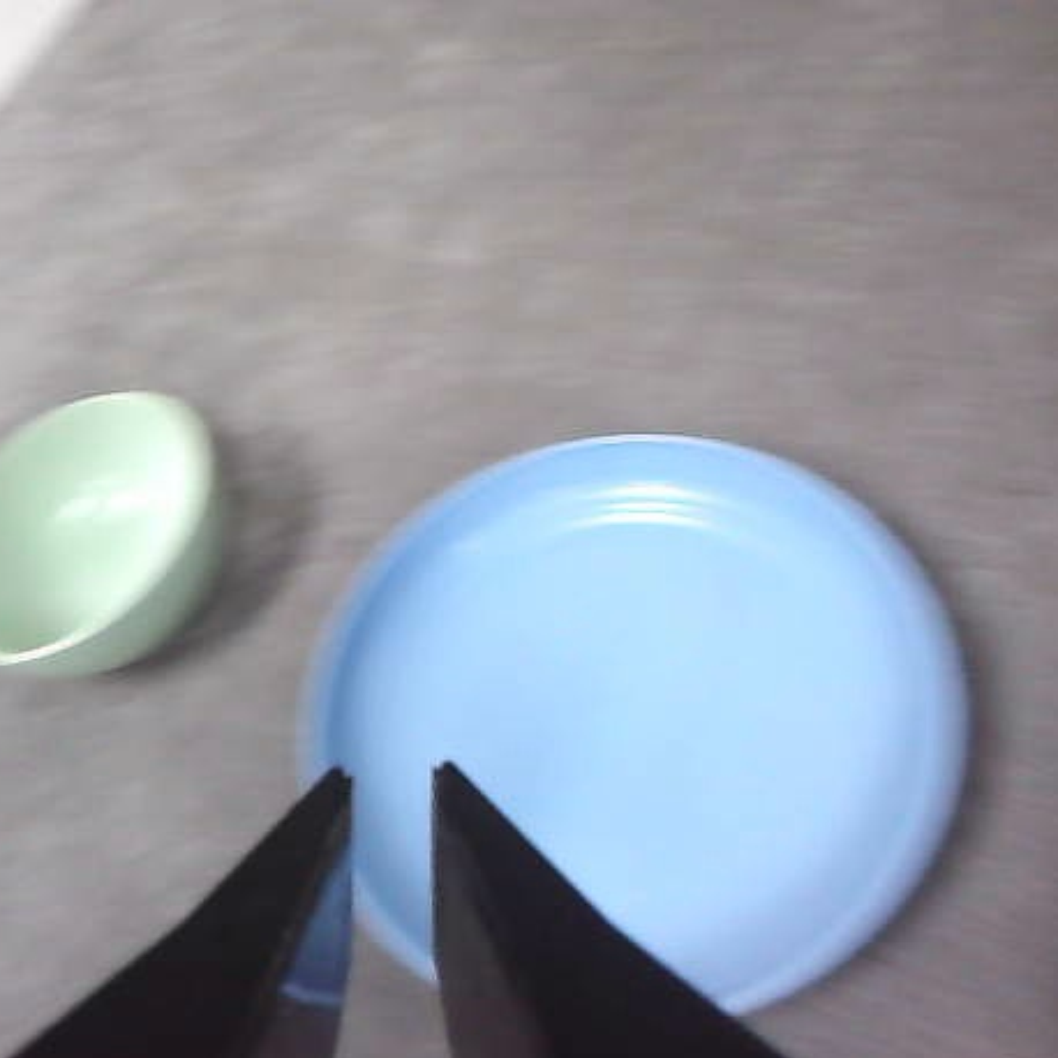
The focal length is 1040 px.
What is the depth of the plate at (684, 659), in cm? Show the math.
Actual span ≈ 20.2 cm
Edge pixels: (310, 681), (963, 751)
Span in the image = √((963 - 310)² + (751 - 681)²) = 657 px
Depth = focal length · actual span / span in the image = 1040 · 20.2 / 657 = 32.0 cm
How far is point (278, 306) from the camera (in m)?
0.55
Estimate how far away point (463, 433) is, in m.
0.45
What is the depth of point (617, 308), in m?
0.45
